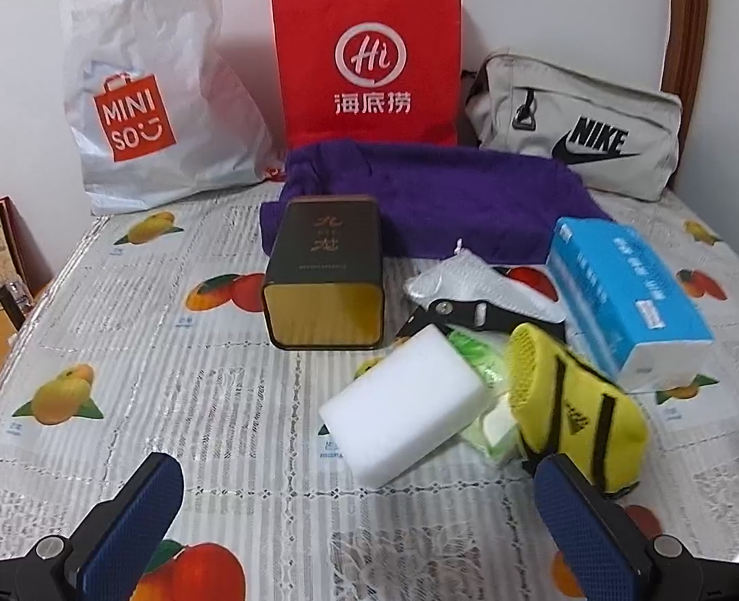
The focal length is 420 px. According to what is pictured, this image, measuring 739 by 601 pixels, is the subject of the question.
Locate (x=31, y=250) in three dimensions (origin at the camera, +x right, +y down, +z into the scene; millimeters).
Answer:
(-668, -116, 634)

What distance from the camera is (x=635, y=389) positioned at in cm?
26.1

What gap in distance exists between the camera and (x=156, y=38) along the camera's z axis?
337 millimetres

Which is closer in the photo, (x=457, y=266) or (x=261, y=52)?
(x=457, y=266)

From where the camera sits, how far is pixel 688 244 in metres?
0.44

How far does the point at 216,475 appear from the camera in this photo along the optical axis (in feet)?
0.72

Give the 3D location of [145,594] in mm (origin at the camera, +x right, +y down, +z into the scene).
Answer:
(-120, 154, 159)

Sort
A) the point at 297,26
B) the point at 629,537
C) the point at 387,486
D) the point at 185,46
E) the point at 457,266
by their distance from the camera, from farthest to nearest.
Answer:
the point at 297,26, the point at 185,46, the point at 457,266, the point at 387,486, the point at 629,537

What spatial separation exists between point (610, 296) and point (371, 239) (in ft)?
0.59

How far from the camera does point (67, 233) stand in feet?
2.08

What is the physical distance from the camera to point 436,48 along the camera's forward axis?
1.475ft

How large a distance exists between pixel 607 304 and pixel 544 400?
0.13 m

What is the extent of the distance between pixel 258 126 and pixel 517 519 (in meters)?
0.50

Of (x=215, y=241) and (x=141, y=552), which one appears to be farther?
(x=215, y=241)

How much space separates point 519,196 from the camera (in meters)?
0.49

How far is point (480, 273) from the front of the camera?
11.57 inches

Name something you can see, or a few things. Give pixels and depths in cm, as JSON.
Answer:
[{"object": "Miniso bag", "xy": [148, 87], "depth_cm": 35.9}, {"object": "white sponge block", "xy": [408, 409], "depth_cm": 20.5}, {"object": "white plastic bag", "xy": [477, 289], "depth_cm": 27.7}, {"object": "grey Nike bag", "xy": [579, 135], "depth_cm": 49.5}, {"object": "red paper bag", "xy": [367, 60], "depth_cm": 45.8}, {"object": "blue tissue pack", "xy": [627, 293], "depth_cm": 26.5}]

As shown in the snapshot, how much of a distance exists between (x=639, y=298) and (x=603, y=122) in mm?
361
